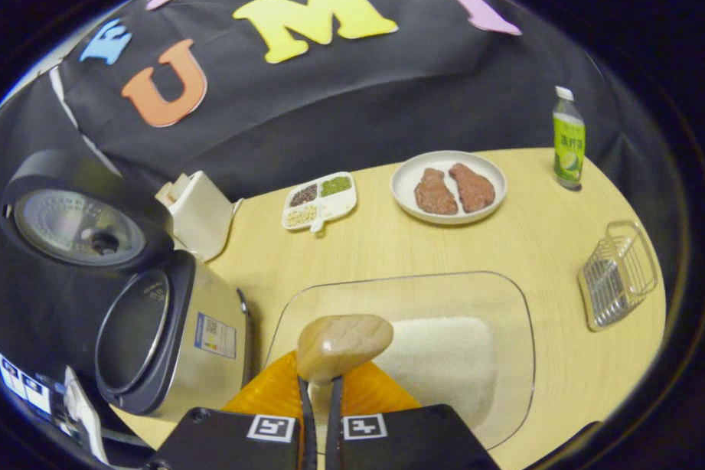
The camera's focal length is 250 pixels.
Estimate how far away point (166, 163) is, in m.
0.68
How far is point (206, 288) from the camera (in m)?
0.26
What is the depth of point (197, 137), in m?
0.61
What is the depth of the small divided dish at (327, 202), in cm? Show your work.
Actual size: about 16.9 cm
Edges: (281, 218), (355, 191)
Apparent size = sqrt((355 - 281)^2 + (218 - 191)^2) = 79 px
Depth = focal length * actual size / apparent size = 250 * 16.9 / 79 = 53.5 cm
